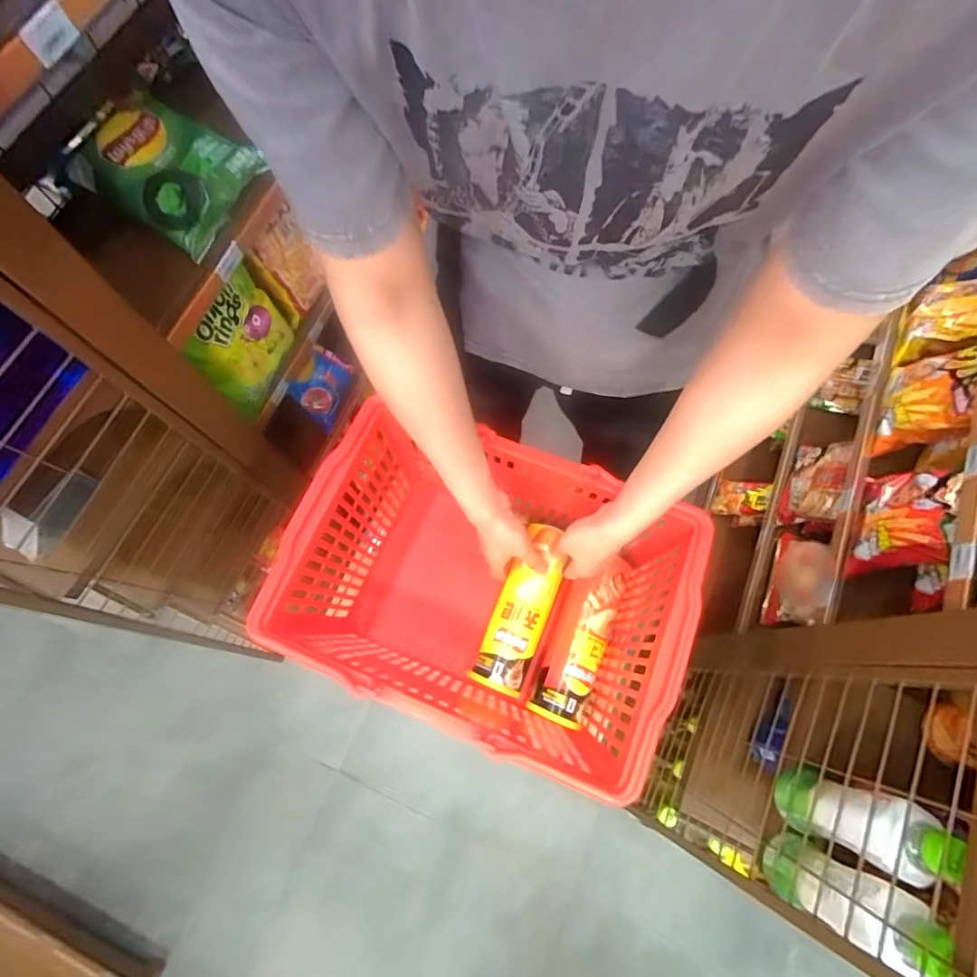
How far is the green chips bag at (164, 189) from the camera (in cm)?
61.4
